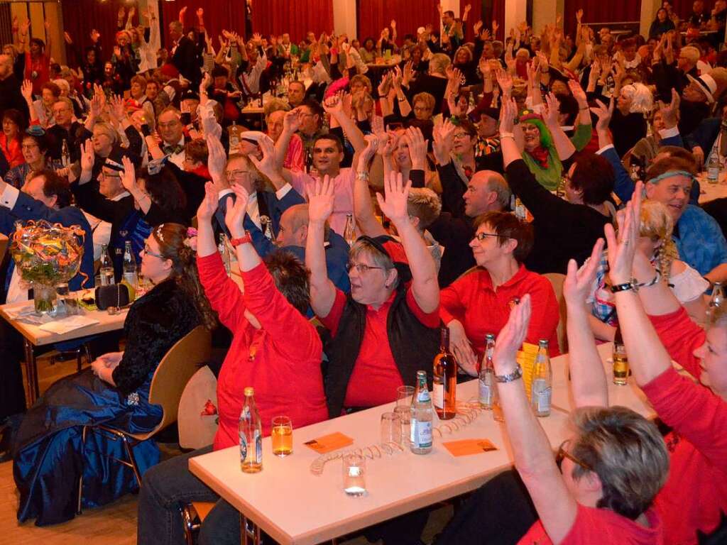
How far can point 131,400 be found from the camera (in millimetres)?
3797

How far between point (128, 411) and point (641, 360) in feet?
7.67

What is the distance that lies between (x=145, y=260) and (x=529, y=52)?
12.9 meters

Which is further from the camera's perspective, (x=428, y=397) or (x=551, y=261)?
(x=551, y=261)

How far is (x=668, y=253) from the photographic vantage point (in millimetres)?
3607

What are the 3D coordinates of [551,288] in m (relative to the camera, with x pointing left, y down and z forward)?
(-0.79, 0.07, 3.68)

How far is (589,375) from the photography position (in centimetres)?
259

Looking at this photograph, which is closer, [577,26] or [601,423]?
[601,423]

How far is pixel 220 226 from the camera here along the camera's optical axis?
547 centimetres

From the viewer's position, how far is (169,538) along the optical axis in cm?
315

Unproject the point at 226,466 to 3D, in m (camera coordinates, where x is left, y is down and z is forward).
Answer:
(0.42, 0.60, 2.72)

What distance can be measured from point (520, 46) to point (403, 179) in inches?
443

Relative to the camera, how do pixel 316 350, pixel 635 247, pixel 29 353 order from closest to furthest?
pixel 635 247 → pixel 316 350 → pixel 29 353

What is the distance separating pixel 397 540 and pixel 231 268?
88.3 inches

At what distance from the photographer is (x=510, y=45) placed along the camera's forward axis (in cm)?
1298

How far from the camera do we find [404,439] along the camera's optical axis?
2.86m

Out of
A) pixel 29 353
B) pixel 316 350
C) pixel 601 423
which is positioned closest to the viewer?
pixel 601 423

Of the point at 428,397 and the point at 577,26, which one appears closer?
the point at 428,397

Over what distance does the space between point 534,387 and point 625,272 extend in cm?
76

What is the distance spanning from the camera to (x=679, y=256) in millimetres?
4652

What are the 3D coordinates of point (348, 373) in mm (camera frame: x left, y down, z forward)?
(59, 392, 3416)

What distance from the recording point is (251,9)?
70.2 feet

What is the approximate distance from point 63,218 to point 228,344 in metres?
1.47
